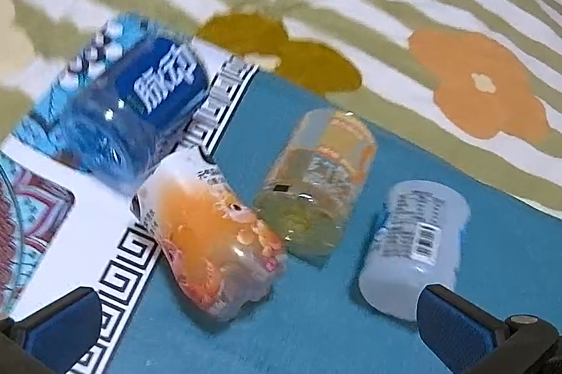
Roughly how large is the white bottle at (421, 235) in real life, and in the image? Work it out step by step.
Physical size ~ 8.9 cm
Endpoints: (394, 316), (439, 183)
Apparent size = sqrt((439 - 394)**2 + (316 - 183)**2) = 140 px
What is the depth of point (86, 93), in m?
0.271
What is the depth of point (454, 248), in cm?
28.1
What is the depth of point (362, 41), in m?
0.749
